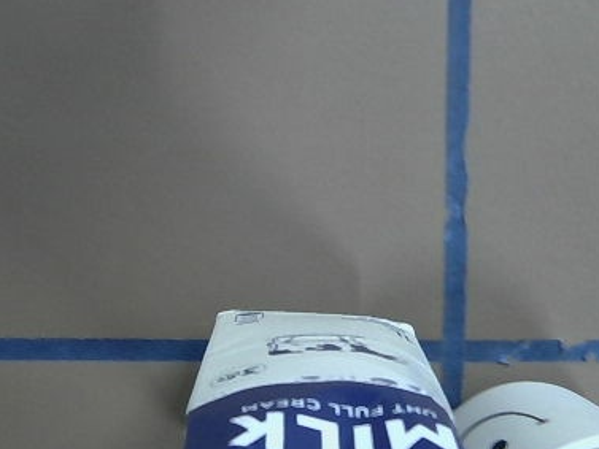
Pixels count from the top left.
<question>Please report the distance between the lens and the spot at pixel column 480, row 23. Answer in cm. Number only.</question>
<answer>32.0</answer>
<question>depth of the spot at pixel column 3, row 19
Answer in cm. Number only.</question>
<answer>30.5</answer>
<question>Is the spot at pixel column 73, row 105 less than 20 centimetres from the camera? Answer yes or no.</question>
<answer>no</answer>
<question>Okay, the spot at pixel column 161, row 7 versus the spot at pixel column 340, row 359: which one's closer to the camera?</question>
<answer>spot at pixel column 340, row 359</answer>
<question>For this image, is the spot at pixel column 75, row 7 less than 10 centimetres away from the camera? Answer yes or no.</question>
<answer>no</answer>
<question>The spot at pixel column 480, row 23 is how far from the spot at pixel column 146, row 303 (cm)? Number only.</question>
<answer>18.6</answer>
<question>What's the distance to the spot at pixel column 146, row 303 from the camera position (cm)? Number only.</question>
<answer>31.4</answer>
